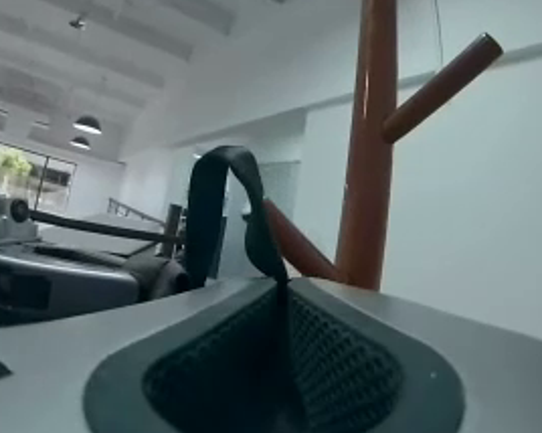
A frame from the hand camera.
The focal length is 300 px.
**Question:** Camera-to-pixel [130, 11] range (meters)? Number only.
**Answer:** 3.15

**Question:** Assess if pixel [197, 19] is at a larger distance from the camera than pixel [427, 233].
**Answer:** Yes.

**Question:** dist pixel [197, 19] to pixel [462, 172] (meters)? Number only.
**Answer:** 3.20

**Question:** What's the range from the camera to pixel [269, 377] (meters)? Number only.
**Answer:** 0.11

